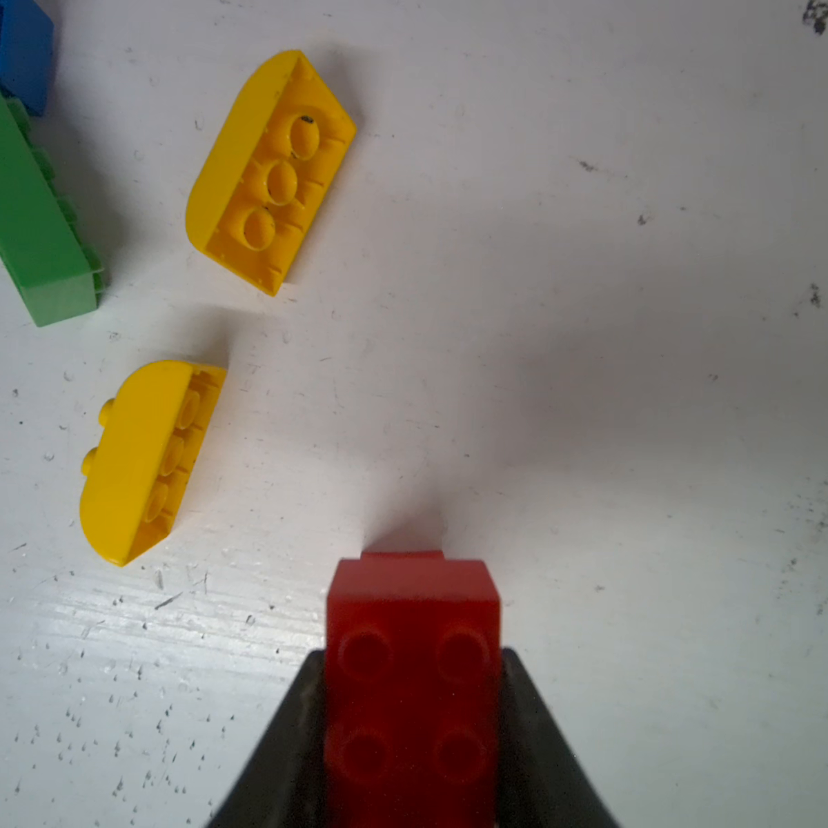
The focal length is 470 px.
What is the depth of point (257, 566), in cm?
17.9
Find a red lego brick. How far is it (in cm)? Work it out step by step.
Position in the image: (412, 668)
Edges: (326, 689), (498, 690)
Span in the image = √((498 − 326)² + (690 − 689)²) = 172 px
Physical span ≈ 2.9 cm
Depth = focal length × physical span ÷ span in the image = 470 × 2.9 ÷ 172 = 7.9 cm
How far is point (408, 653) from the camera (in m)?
0.080
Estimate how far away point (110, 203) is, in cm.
17.1
